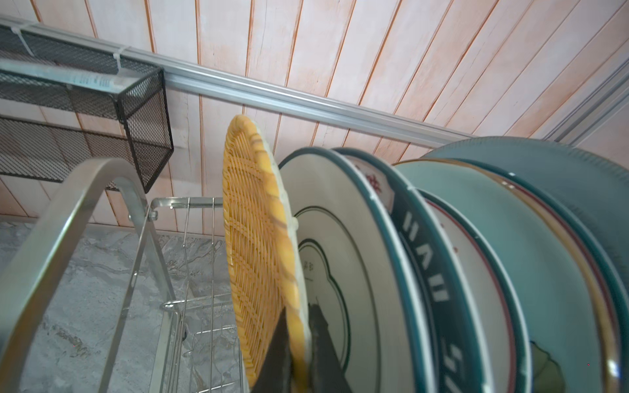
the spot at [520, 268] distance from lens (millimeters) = 111
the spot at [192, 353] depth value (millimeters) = 402
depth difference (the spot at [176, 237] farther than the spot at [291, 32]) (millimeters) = 214
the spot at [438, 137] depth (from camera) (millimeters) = 423
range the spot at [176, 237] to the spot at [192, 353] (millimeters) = 250
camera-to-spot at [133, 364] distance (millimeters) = 374
